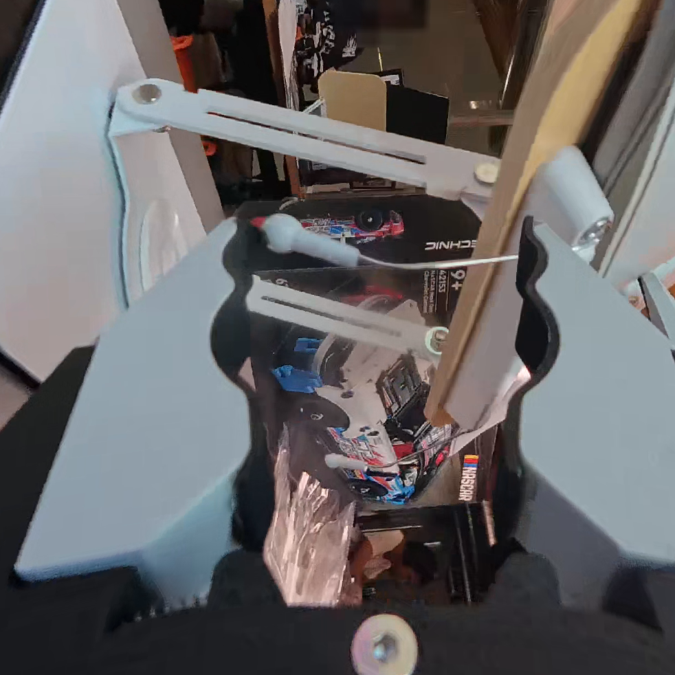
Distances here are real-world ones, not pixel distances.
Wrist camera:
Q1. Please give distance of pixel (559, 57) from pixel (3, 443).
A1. Roughly 0.132 m

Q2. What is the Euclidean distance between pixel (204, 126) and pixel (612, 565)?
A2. Roughly 0.193 m

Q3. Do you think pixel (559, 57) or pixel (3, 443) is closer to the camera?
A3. Pixel (3, 443)

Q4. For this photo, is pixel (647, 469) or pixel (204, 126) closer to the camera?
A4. Pixel (647, 469)

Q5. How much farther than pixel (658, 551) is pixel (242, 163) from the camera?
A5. Roughly 2.136 m

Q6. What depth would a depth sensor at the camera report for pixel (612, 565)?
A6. Roughly 0.063 m

